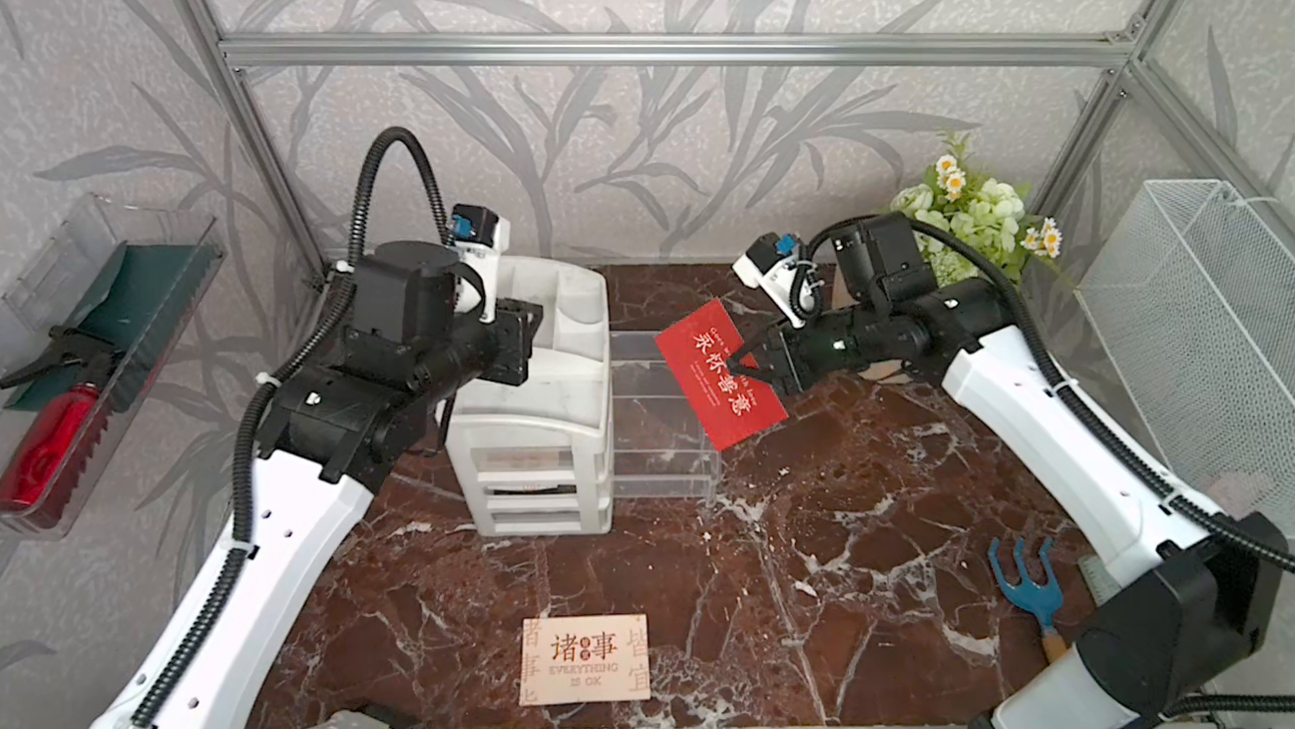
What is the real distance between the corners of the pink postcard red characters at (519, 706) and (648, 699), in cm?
14.2
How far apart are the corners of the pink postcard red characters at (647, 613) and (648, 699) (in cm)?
8.9
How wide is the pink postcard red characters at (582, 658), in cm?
9.0
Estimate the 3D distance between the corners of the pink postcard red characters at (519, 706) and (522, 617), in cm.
9.3
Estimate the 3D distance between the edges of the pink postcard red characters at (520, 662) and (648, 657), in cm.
14.4
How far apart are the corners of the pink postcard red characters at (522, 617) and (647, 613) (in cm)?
14.5
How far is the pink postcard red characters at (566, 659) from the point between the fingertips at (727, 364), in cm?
38.8
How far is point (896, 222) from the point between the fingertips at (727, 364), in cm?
23.5
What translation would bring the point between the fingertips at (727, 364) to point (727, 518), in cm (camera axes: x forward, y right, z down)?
17.7, 2.2, 20.9
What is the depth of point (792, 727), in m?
0.798
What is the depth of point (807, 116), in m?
1.071
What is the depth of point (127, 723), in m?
0.381
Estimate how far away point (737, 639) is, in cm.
85.0
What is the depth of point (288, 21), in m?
0.949
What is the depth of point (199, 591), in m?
0.413
